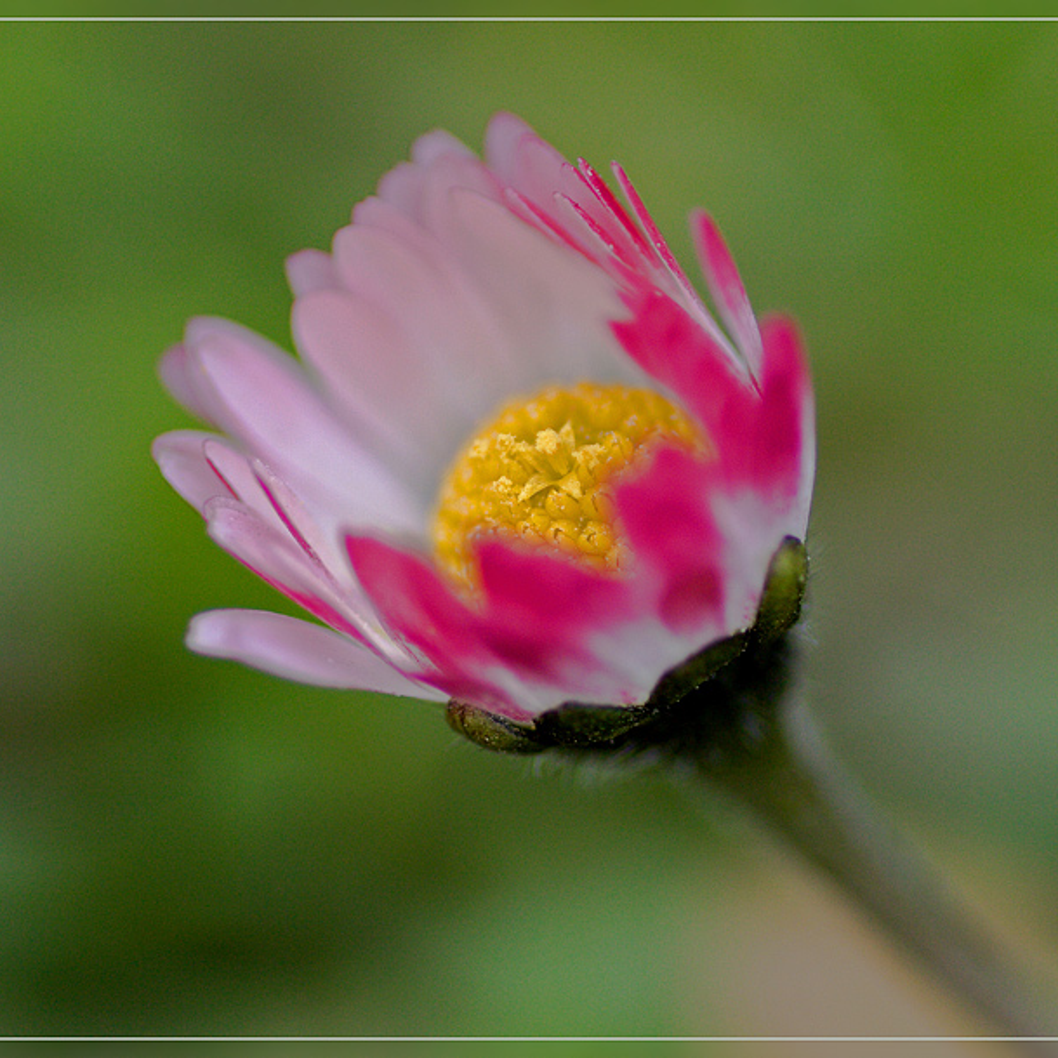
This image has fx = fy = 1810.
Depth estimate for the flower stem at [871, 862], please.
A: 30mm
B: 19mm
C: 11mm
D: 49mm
D
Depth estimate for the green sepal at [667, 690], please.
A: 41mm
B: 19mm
A
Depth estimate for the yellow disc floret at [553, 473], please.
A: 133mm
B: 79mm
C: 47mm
C
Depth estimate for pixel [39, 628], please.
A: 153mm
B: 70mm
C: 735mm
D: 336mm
B
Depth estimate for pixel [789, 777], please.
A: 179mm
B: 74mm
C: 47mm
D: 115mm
C
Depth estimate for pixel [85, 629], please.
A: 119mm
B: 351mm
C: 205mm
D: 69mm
D
